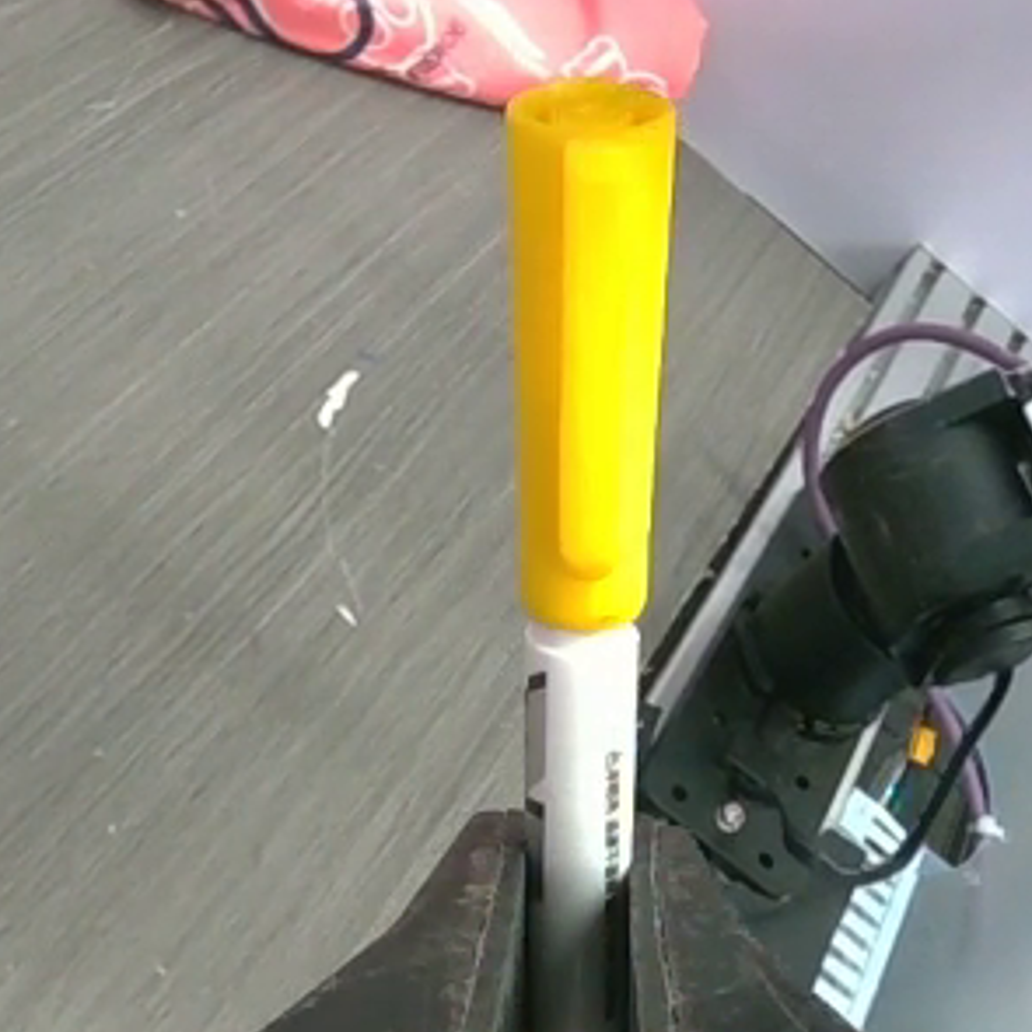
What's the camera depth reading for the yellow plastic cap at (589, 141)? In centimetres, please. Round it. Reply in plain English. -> The distance from the camera to the yellow plastic cap at (589, 141) is 9 centimeters.
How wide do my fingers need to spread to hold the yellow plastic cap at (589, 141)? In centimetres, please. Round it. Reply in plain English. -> Measured across, the yellow plastic cap at (589, 141) comes to 1 centimeter.
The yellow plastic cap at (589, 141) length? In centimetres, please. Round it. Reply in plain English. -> The longest measurement of the yellow plastic cap at (589, 141) is around 4 centimeters.
